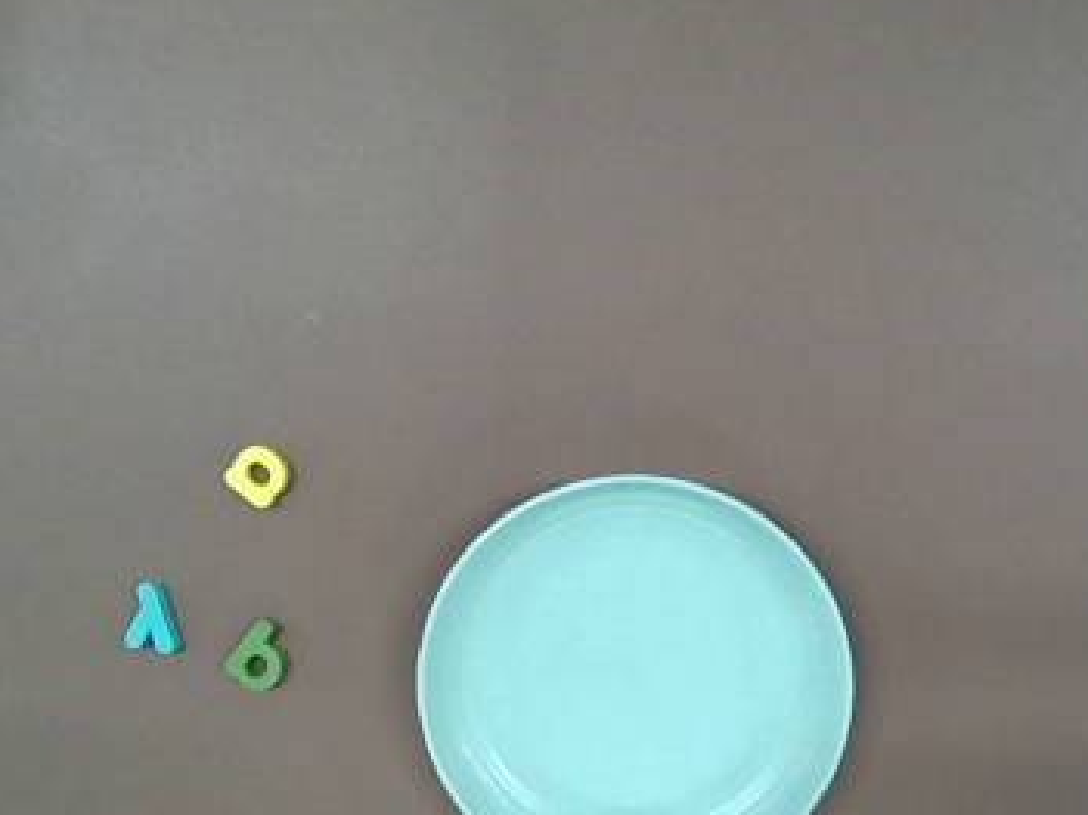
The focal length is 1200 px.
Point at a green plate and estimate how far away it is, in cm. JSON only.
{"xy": [636, 680], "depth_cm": 56.7}
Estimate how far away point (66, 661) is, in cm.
57.7
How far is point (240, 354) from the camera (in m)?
0.545
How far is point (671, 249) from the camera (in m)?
0.530
